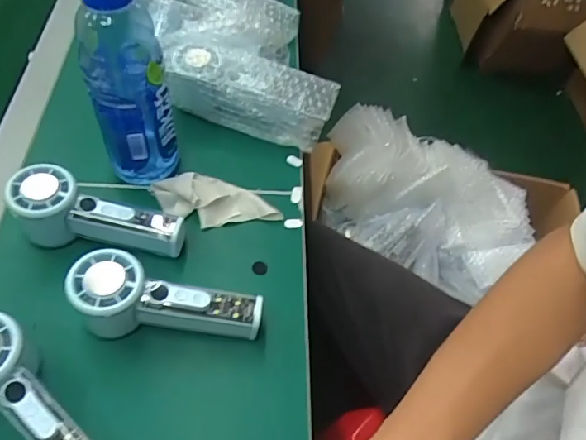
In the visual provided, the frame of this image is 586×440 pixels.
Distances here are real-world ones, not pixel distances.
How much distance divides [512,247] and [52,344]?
0.773 meters

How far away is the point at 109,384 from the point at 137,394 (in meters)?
0.024

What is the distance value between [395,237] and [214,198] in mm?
401

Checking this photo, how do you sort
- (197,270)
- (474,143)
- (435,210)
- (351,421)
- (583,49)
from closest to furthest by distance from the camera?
(197,270)
(351,421)
(435,210)
(583,49)
(474,143)

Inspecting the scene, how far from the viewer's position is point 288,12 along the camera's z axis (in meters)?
0.630

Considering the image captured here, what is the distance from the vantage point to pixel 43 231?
1.475ft

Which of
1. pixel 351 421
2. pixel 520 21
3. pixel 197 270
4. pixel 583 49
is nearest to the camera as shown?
pixel 197 270

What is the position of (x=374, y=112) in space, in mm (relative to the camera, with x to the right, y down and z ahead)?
(155, -204, 926)

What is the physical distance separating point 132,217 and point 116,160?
0.249 ft

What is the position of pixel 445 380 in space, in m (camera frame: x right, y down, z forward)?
(0.104, 0.110, 0.330)

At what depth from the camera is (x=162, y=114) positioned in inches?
17.88

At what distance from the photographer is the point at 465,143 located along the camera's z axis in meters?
1.892

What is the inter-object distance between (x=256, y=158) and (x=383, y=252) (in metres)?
0.360

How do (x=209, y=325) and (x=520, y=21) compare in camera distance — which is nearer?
(x=209, y=325)

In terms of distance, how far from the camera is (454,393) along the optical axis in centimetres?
32.2

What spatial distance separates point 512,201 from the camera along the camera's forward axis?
0.922 meters

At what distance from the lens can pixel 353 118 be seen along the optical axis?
93.4cm

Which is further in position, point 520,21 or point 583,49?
point 520,21

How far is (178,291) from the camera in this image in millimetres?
387

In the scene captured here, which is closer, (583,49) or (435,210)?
(435,210)

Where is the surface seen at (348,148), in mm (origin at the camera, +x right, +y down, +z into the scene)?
(114, -147, 1000)

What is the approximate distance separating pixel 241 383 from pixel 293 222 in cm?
16.5

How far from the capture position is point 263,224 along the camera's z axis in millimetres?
490
